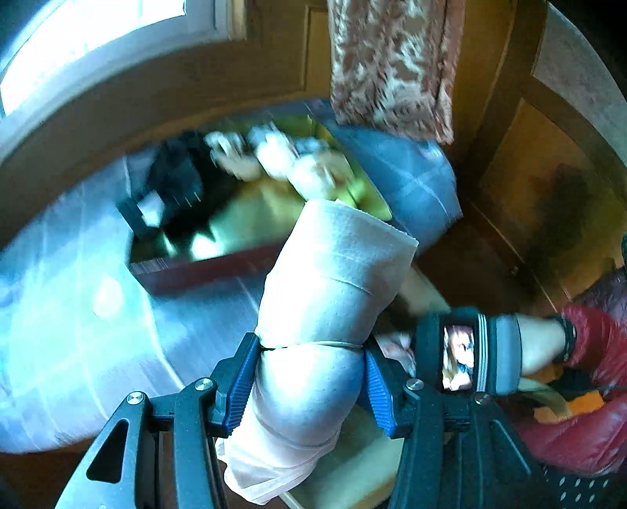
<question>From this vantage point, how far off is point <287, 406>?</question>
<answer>It's about 3.7 inches away.</answer>
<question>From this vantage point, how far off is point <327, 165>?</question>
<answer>Point <327, 165> sits about 11.4 inches away.</answer>
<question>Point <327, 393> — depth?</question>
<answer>About 3.7 inches from the camera.</answer>
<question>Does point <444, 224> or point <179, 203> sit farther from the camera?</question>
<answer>Point <444, 224>.</answer>
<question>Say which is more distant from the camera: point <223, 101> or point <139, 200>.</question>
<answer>The more distant is point <223, 101>.</answer>
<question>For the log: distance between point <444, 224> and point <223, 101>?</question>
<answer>20.4 inches</answer>
